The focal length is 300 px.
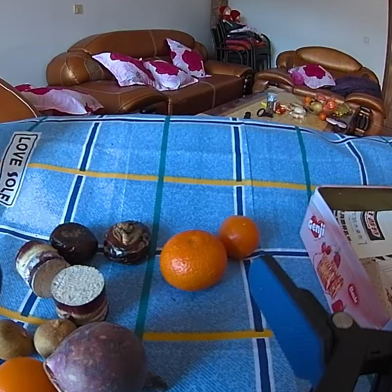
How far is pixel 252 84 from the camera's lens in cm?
332.6

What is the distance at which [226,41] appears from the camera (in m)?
3.499

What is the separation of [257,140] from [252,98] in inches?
70.58

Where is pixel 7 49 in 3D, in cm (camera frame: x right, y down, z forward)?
(-136.5, -110.5, 170.0)

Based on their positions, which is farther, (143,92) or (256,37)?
(256,37)

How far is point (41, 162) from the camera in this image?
274 millimetres

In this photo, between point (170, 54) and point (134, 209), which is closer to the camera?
point (134, 209)

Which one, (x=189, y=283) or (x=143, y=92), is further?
(x=143, y=92)

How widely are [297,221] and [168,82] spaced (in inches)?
87.90

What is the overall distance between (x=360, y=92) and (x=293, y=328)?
3420 millimetres

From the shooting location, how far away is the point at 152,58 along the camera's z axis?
260.0 cm

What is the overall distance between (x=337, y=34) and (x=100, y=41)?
3.102 m

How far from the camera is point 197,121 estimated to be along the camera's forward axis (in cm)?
33.1

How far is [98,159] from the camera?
0.291m

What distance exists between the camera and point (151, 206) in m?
0.272

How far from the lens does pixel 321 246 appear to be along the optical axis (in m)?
0.228

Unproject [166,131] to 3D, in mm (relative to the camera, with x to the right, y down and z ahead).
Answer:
(-32, -69, 316)
